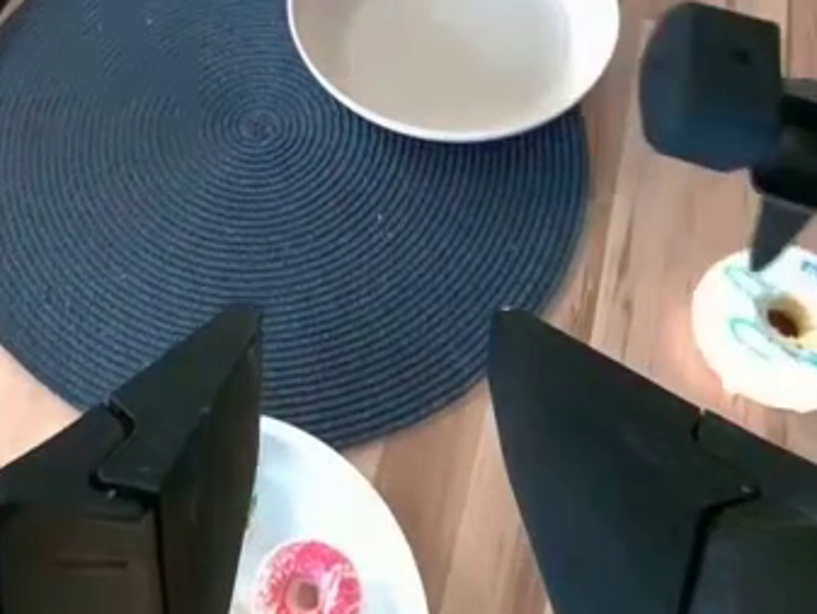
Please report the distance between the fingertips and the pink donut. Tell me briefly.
10.7 inches in a straight line.

